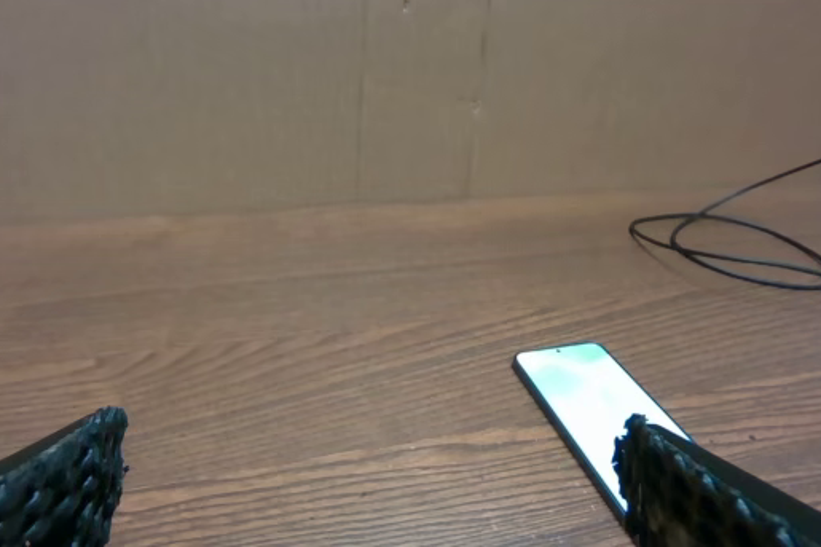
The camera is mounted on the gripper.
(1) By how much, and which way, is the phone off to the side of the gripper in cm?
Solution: 14.1 cm right
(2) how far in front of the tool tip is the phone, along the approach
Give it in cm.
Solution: about 20.6 cm
